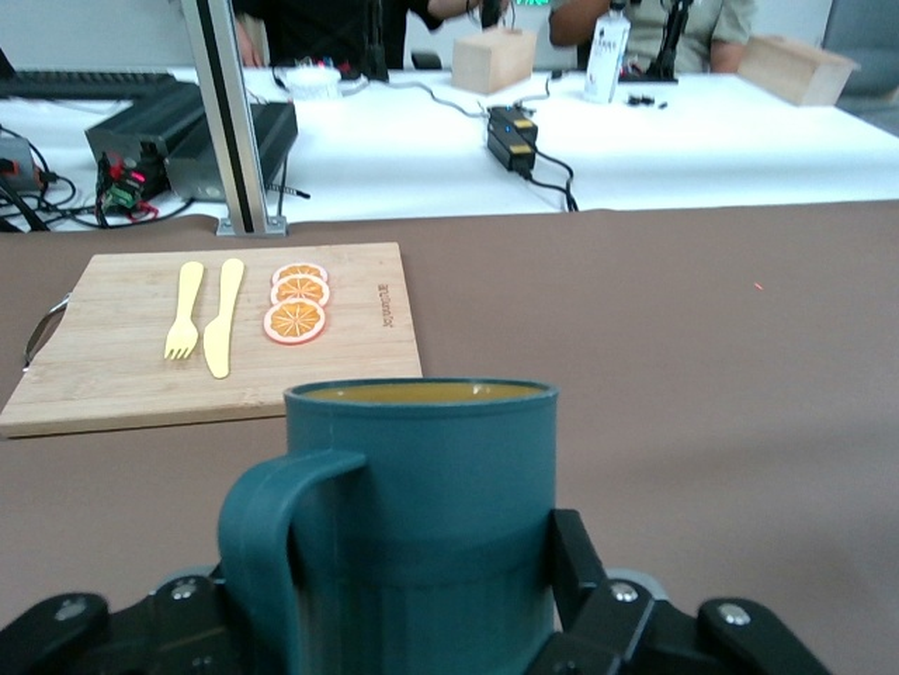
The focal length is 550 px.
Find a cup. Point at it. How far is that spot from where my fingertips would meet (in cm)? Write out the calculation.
Where the fingertips would meet: pixel (419, 549), depth ≈ 16.4 cm
Cup: pixel (382, 547), depth ≈ 11.9 cm
Forward = object depth - fingertip depth = 11.9 - 16.4 = -4.5 cm
Right of the fingertips ≈ -0.5 cm
Down from the fingertips ≈ -1.8 cm
Total distance = √(forward² + right² + down²) = √((-4.5)² + (-0.5)² + (-1.8)²) = 4.9 cm
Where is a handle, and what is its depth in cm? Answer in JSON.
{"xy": [260, 502], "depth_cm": 10.5}
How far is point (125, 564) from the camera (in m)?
0.349
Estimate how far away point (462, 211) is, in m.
0.746
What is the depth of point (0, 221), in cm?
62.9
